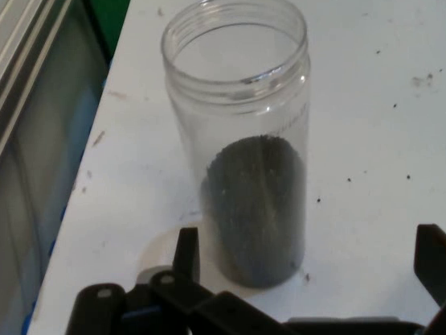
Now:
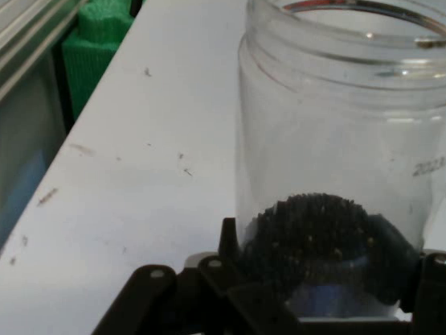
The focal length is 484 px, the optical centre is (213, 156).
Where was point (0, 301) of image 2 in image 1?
[81, 218]
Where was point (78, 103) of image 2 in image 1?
[110, 37]
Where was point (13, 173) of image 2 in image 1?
[70, 109]
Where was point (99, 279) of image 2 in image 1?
[146, 195]
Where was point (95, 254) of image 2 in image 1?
[140, 177]
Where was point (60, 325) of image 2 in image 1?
[124, 229]
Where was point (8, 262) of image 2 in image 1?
[81, 191]
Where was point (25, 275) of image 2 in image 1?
[94, 199]
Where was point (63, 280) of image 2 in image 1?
[121, 199]
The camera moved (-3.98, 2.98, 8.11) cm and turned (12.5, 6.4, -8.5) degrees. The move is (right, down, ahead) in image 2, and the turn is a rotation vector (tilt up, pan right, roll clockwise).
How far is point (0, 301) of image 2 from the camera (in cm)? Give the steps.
In image 1: (81, 218)
Lens distortion: small
Corrected for the turn = (81, 218) rotated by (-12.5, -6.4, 8.5) degrees = (-4, 308)
Parallax in y = 308 - 301 = 7 px, too small to triangulate
Depth by eye: about 26.2 cm
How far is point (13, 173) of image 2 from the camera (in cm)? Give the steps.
In image 1: (70, 109)
Lens distortion: small
Corrected for the turn = (70, 109) rotated by (-12.5, -6.4, 8.5) degrees = (10, 189)
Parallax in y = 189 - 173 = 16 px
Pixels from centre = 189 - 156 = 33 px
Depth = (focal length * move down - pixels from centre * move ahead) / parallax = (484 * 2.98 - 33 * 8.11) / 16 = (1442.32 - 267.63) / 16 = 1174.69 / 16 = 73.4 cm
